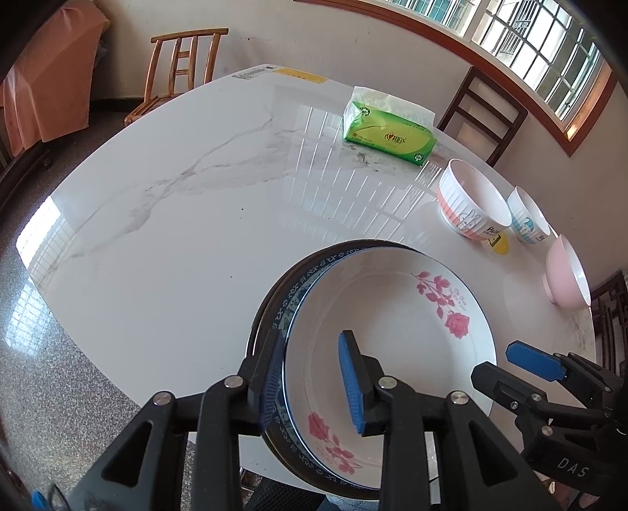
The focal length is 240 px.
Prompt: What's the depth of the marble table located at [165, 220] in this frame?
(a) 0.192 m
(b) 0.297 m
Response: (a) 0.192 m

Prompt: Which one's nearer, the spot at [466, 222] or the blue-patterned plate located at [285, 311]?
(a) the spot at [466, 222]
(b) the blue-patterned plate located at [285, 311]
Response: (b) the blue-patterned plate located at [285, 311]

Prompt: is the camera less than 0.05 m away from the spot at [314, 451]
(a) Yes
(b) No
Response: (b) No

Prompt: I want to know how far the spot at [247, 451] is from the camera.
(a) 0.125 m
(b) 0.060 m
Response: (a) 0.125 m

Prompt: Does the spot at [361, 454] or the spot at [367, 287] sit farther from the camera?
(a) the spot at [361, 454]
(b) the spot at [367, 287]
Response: (b) the spot at [367, 287]

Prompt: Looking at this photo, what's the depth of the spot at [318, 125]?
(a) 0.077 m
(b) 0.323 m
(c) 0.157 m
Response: (b) 0.323 m

